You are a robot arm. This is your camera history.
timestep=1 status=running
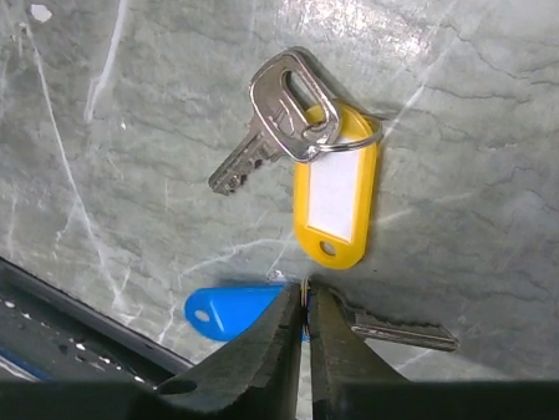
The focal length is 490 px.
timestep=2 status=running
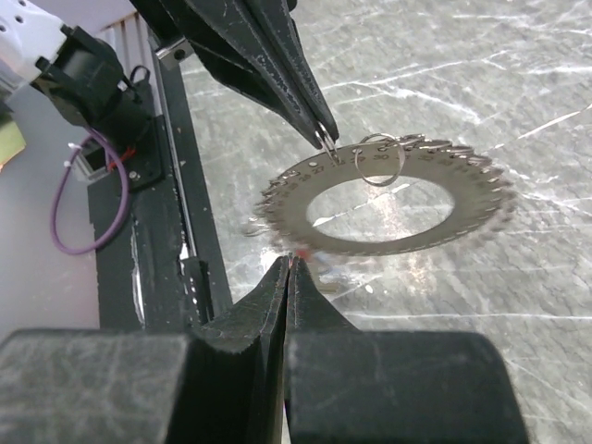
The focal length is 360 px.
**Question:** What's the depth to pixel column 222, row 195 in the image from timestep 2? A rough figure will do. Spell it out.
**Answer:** Four hundred thirty-five millimetres.

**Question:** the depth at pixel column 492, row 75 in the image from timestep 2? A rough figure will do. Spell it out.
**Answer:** Four hundred one millimetres.

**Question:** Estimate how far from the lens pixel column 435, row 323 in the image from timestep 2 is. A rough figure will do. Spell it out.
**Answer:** Three hundred fourteen millimetres.

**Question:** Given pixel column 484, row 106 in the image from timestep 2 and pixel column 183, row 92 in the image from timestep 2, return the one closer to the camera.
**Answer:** Pixel column 484, row 106 in the image from timestep 2.

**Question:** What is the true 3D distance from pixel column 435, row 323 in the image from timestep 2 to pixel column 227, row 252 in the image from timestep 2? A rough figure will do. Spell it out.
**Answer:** Two hundred twenty-two millimetres.

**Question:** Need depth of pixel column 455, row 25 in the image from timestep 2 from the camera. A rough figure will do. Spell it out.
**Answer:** Four hundred forty-six millimetres.

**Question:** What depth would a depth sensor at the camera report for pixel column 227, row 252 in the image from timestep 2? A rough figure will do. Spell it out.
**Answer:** Four hundred millimetres.

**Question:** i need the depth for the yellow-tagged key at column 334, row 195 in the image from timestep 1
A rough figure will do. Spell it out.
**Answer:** One hundred twenty-six millimetres.

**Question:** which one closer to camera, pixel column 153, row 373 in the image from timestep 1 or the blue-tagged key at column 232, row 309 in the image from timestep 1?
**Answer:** The blue-tagged key at column 232, row 309 in the image from timestep 1.

